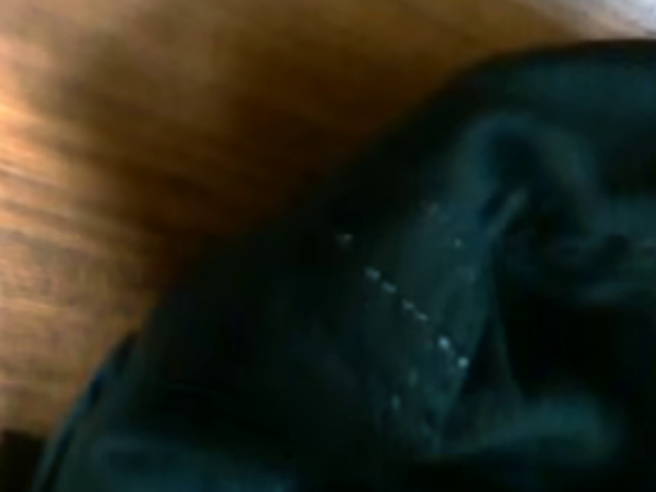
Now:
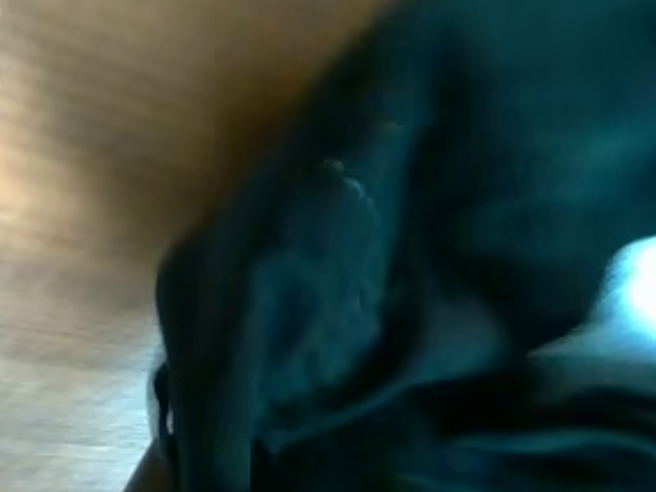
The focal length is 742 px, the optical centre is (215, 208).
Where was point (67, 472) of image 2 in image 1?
out of view
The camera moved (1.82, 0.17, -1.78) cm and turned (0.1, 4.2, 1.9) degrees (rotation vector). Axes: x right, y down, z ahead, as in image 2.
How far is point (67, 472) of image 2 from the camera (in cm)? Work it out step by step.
Match in image 1: out of view, so can't triangulate
Depth by eye ≈ 13.1 cm
